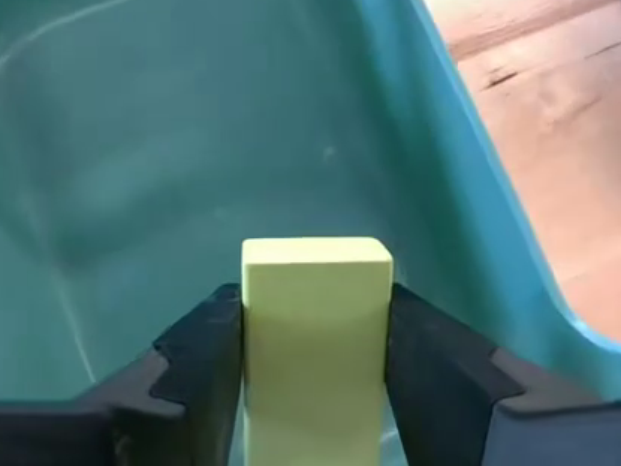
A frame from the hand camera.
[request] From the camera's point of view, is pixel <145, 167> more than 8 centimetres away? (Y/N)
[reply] Y
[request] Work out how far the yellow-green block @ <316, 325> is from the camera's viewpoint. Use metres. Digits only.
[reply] 0.093
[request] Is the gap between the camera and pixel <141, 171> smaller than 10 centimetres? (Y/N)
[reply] N
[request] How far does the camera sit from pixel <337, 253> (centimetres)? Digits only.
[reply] 9.5
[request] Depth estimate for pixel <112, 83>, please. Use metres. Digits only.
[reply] 0.159
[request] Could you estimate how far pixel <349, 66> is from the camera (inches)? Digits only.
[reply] 6.5
